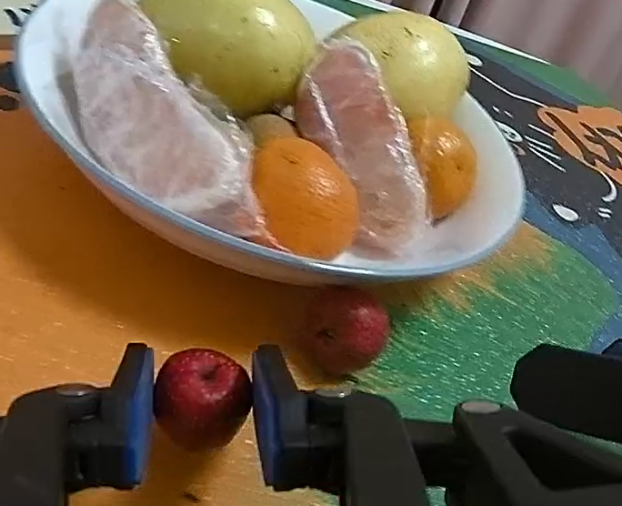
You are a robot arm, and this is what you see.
The estimated depth of point (481,117) from the camera is 0.30m.
The estimated depth of point (449,170) from the camera is 0.25m.
The estimated depth of point (596,199) from the camera is 0.38m.
